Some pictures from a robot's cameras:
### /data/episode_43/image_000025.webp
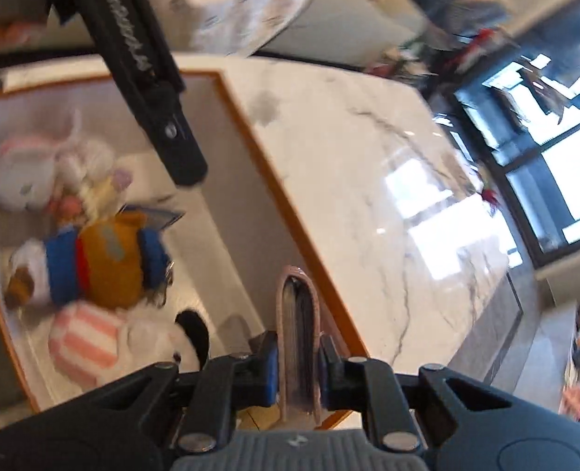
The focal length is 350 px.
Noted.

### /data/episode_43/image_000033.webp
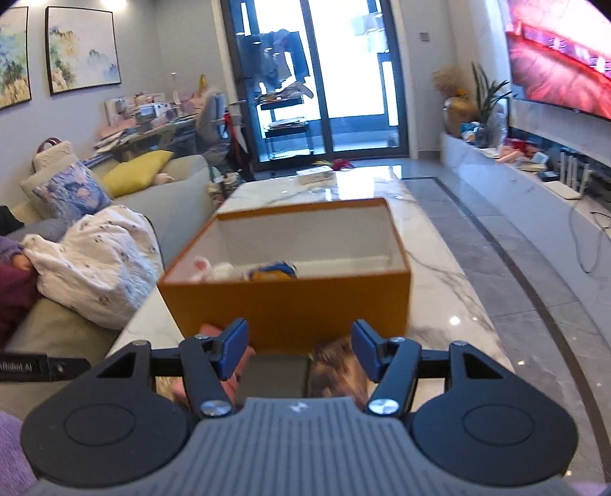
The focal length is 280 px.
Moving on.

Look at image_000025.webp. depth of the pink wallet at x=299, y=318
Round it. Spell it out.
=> thirteen centimetres
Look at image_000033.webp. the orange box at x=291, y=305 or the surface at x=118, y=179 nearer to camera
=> the orange box at x=291, y=305
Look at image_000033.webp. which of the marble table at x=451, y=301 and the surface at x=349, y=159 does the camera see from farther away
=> the surface at x=349, y=159
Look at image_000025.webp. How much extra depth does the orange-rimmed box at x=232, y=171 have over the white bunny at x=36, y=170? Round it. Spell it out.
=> ten centimetres
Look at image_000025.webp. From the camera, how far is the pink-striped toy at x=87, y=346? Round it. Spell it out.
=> nineteen centimetres
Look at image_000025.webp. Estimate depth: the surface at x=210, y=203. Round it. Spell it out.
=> thirty-four centimetres
